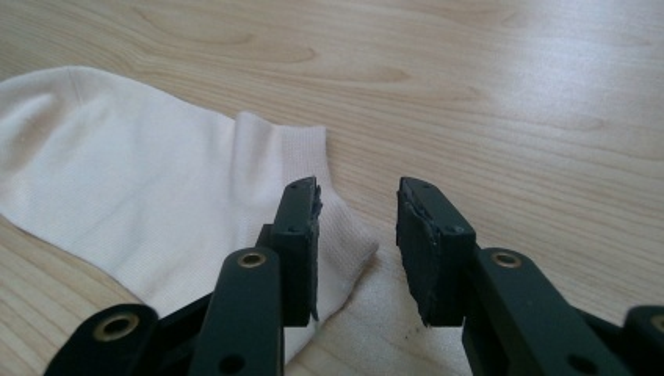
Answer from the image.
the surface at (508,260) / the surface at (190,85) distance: 0.170 metres
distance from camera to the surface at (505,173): 0.131 metres
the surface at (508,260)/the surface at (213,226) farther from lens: the surface at (213,226)
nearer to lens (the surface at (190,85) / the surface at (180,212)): the surface at (180,212)
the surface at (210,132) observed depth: 0.159 metres
